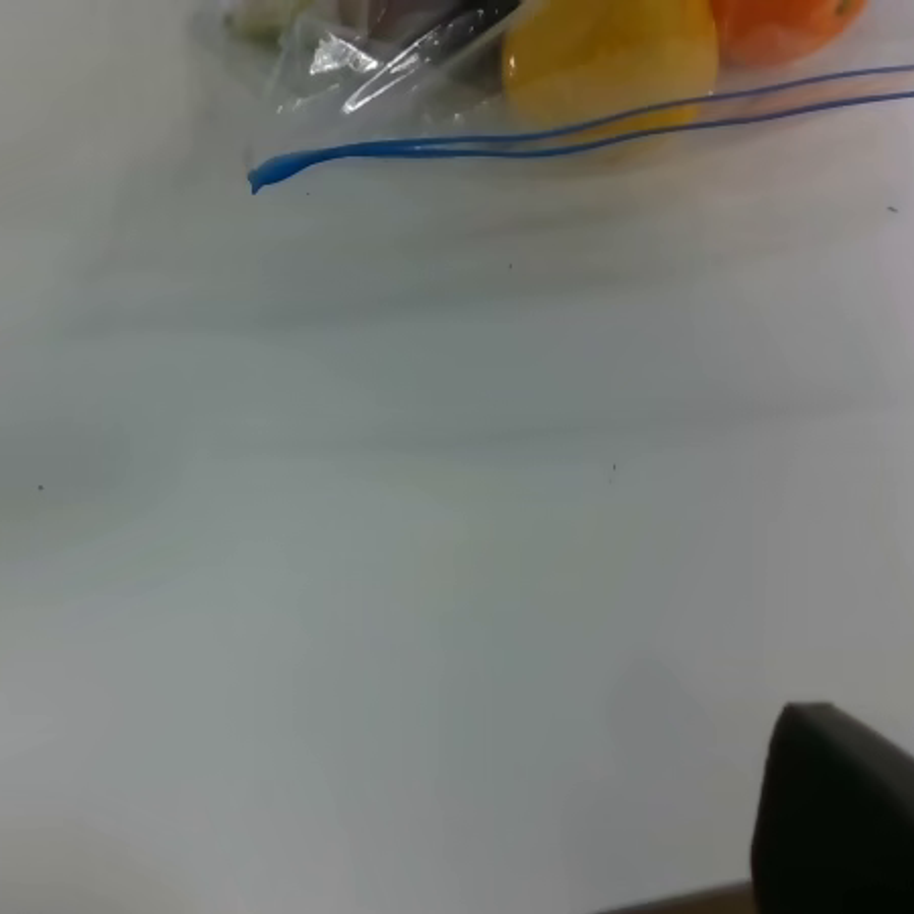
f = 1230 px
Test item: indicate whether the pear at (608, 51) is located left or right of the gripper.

right

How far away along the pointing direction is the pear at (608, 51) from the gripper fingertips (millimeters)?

382 millimeters

